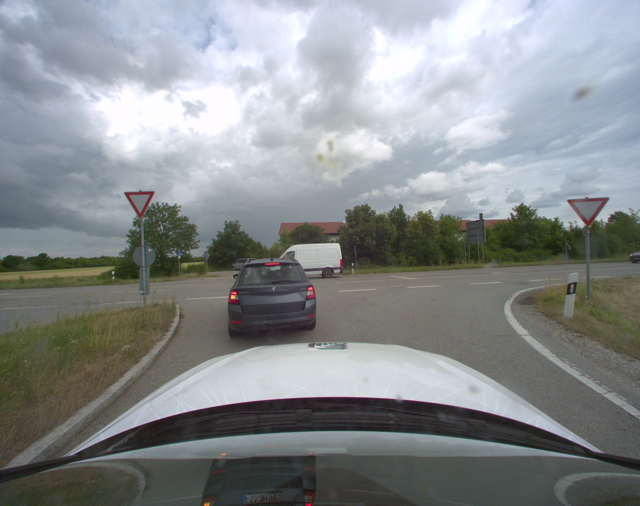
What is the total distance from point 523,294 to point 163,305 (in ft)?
37.2

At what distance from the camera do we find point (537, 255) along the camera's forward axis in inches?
1284

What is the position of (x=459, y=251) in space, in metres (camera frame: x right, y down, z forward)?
(17.12, -0.01, 30.37)

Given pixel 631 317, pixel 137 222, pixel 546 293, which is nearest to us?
pixel 631 317

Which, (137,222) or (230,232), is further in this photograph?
(230,232)

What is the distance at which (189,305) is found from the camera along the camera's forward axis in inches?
305

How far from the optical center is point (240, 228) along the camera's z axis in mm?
44855

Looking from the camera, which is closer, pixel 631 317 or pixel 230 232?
pixel 631 317

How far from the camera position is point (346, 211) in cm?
3148

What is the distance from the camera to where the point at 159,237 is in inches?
1032

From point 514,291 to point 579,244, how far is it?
37747 millimetres

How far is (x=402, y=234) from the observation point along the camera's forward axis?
120ft

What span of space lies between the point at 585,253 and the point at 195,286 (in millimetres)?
47835

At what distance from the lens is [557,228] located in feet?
116

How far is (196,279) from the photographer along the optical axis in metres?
23.3

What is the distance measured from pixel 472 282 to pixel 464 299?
483 cm

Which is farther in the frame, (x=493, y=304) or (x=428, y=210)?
(x=428, y=210)

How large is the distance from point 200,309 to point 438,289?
27.9 feet

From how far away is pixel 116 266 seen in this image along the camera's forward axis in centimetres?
2615

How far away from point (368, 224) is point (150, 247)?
2491 centimetres

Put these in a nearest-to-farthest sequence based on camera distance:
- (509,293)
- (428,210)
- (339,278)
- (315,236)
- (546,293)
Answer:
(546,293)
(509,293)
(339,278)
(428,210)
(315,236)

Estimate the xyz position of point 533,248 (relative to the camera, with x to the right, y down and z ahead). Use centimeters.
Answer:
(2995, -42, 3424)

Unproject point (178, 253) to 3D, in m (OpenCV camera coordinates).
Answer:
(-15.82, 0.15, 25.90)
